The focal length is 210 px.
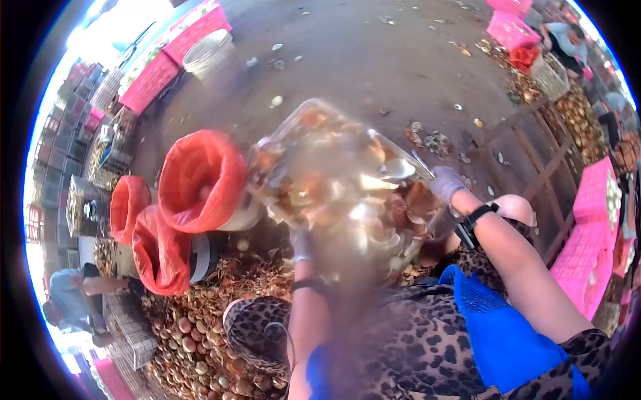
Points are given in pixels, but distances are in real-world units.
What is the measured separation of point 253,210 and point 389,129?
657 mm

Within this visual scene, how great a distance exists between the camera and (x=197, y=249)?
58.0 cm

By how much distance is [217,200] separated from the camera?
0.462m

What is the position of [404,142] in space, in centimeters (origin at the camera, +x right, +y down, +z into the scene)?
(28.2, -27.1, 81.3)

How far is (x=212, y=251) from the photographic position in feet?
2.243

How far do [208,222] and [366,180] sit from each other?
0.418 meters

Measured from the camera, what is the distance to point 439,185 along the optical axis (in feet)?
1.410

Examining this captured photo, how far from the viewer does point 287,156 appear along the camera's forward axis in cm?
53.0

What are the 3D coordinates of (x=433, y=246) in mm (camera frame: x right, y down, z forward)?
(284, 118, 560)

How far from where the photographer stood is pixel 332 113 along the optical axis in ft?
1.900

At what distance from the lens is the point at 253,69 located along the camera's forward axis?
0.952 m

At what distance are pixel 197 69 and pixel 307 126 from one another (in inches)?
29.75

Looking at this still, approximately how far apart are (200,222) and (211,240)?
0.937 ft

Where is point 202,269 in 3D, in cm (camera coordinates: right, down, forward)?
(-51.5, 23.8, 62.6)

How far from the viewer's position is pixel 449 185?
1.338 feet

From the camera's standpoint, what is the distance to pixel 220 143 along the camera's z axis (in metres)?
0.487

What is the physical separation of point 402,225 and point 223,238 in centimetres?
67.7

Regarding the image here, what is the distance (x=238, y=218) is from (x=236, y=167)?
0.666 feet
